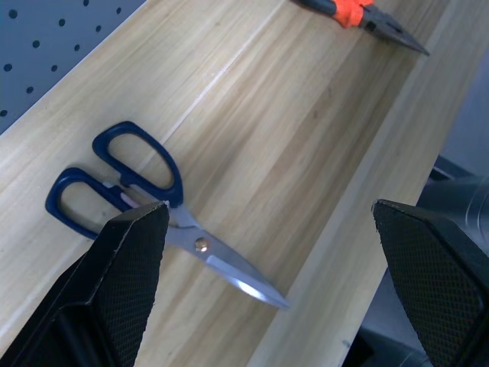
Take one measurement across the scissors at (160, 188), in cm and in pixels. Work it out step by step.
Physical span ~ 15.4 cm
Edge pixels: (111, 127), (242, 291)
Apparent span = sqrt((242 - 111)**2 + (291 - 127)**2) = 210 px
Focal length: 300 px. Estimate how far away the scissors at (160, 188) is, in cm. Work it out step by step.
Distance = focal length * physical span / apparent span = 300 * 15.4 / 210 = 22.0 cm
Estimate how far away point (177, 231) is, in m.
0.214
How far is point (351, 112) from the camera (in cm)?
25.5
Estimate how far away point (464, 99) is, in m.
0.275
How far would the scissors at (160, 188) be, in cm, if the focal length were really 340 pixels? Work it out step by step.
Distance = focal length * physical span / apparent span = 340 * 15.4 / 210 = 24.9 cm
